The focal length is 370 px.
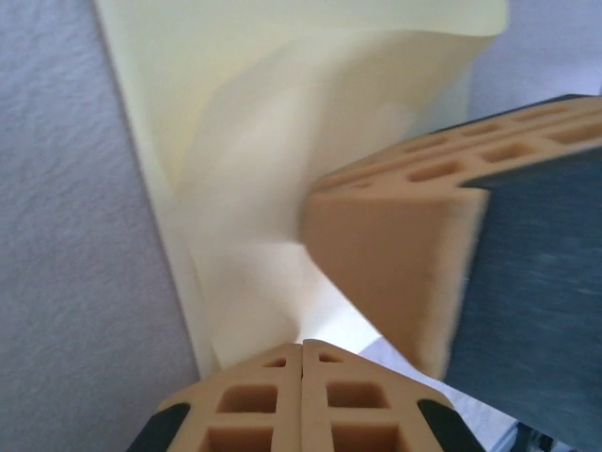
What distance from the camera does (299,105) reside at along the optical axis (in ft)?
0.254

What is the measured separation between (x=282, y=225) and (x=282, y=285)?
0.052 feet

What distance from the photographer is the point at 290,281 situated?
0.091m

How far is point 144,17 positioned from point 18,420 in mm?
70

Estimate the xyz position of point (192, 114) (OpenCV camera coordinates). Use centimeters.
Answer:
(-1.8, -1.9, 6.4)

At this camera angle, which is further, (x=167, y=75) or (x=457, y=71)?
(x=457, y=71)

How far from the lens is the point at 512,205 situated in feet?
0.167

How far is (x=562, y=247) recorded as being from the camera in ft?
0.168

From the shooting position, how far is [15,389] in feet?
0.198

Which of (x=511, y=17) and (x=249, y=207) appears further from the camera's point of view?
(x=511, y=17)

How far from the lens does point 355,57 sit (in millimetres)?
82

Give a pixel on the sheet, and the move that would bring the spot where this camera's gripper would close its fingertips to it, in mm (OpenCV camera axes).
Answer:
(273, 188), offset (-6, -42, -14)

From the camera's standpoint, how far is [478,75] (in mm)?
114

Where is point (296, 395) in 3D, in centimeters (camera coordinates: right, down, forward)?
(0.0, 3.1, 6.6)

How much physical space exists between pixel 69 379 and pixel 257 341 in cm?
4.0

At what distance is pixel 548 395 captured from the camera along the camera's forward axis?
2.38 inches

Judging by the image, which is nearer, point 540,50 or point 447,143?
point 447,143
